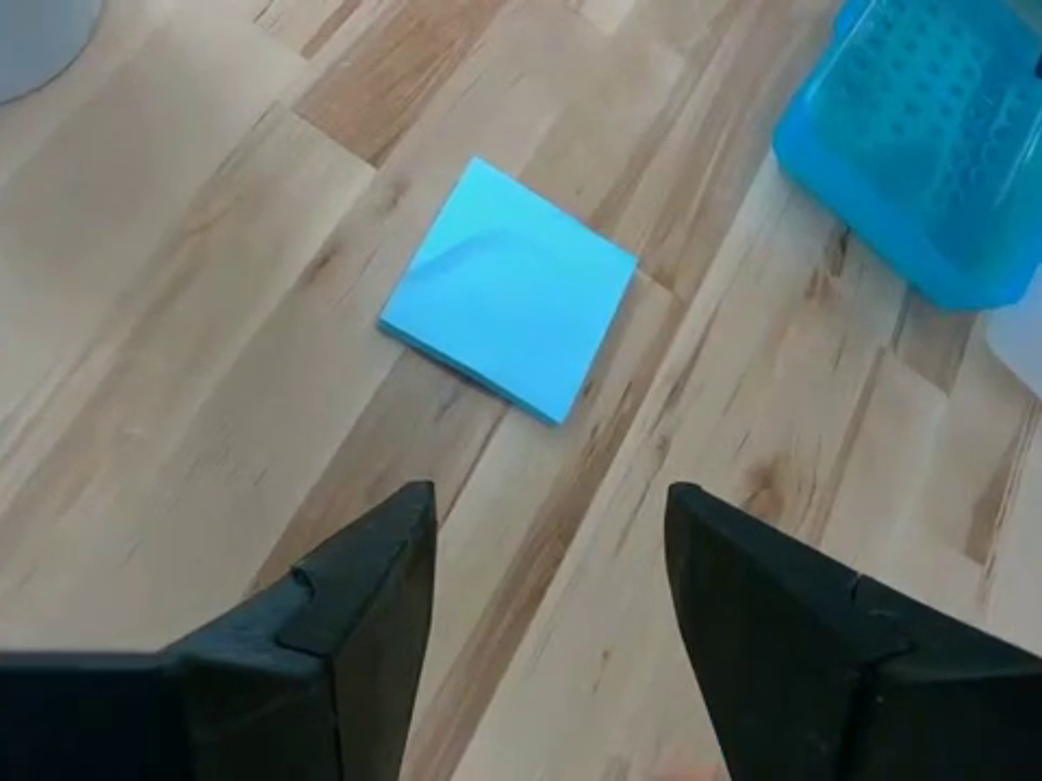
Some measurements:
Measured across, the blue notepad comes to 0.077m.
